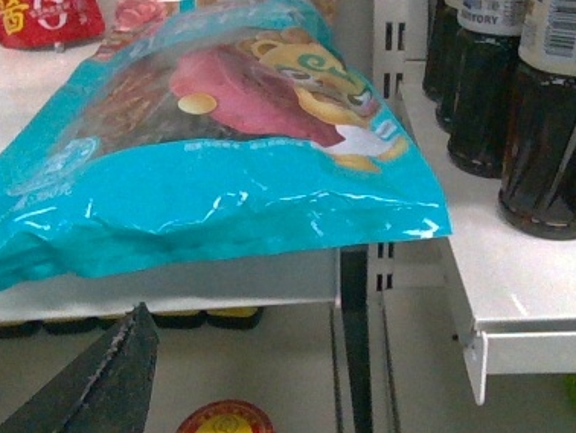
camera range to the teal snack bag seen at (x=214, y=153) - 0.266m.
less depth (the spot at pixel (x=240, y=34) vs the spot at pixel (x=29, y=340)) - The spot at pixel (x=240, y=34).
